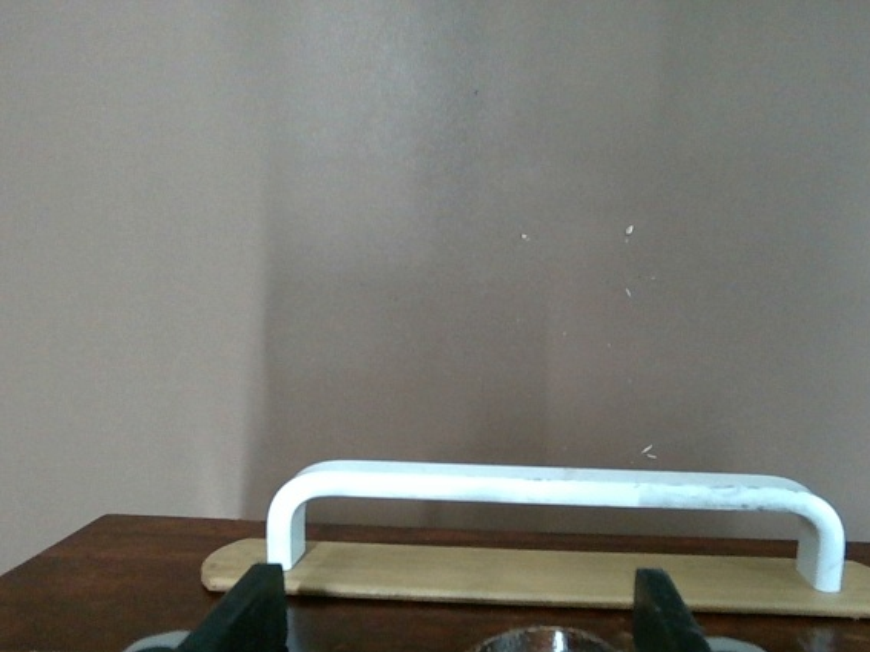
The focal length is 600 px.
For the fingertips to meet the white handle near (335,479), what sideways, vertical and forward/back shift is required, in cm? Head 4.1 cm to the left, 2.6 cm up and 2.9 cm forward.
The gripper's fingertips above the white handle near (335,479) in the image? No.
